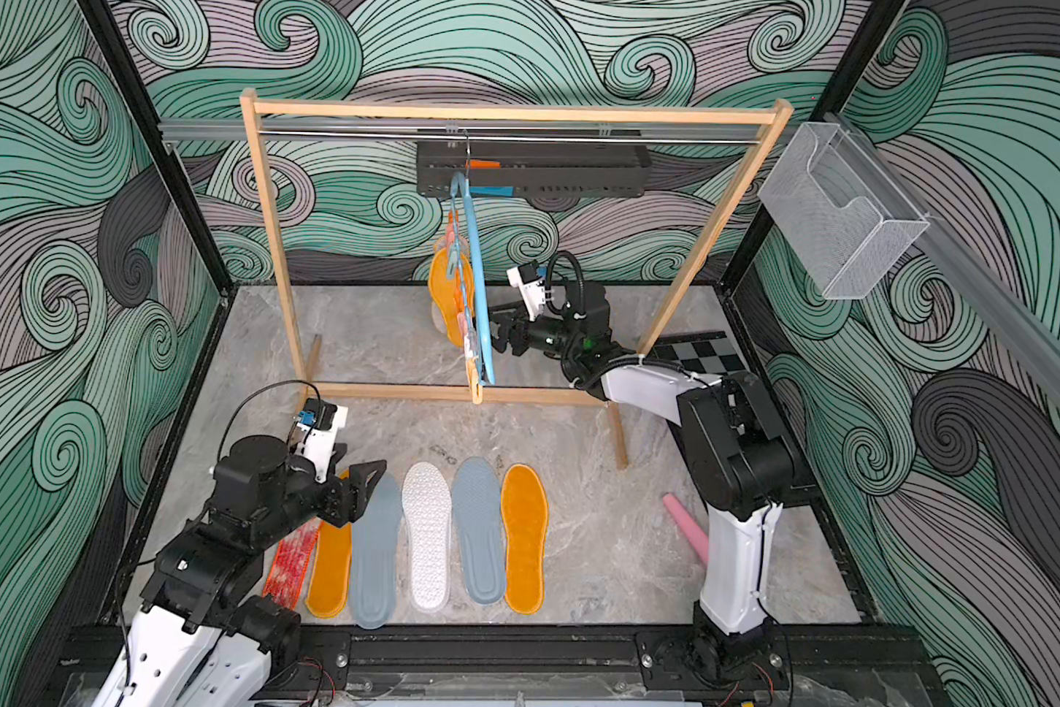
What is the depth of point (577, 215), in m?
1.147
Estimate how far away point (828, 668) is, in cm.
75.9
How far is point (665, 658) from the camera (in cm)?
74.6
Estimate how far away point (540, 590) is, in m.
0.821
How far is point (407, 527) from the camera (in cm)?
87.5
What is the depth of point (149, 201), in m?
0.991
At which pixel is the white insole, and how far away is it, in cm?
(427, 502), 89.7 cm
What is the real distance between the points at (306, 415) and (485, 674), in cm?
46.1
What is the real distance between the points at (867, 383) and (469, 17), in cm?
87.8
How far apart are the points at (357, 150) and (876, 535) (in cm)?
111.2
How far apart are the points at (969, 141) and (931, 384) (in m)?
0.331
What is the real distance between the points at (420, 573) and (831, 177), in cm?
96.6
